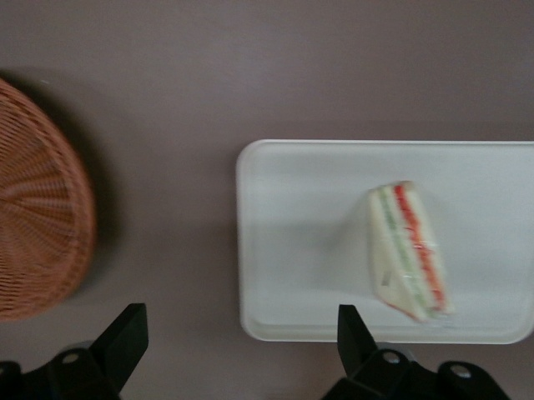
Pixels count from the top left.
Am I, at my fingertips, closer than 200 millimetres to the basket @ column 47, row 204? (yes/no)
No
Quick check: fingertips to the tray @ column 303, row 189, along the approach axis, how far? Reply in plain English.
Along the gripper's pointing direction, the tray @ column 303, row 189 lies ahead of the fingertips by 22.2 centimetres.
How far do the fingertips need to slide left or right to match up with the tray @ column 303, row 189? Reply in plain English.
Centering the tool tip on the tray @ column 303, row 189 calls for a sideways translation of 5.3 centimetres right.
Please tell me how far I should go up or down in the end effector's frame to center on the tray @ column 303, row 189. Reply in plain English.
The TCP, moving up or down in the gripper's own frame to center on the tray @ column 303, row 189, needs to go 3.3 centimetres up.
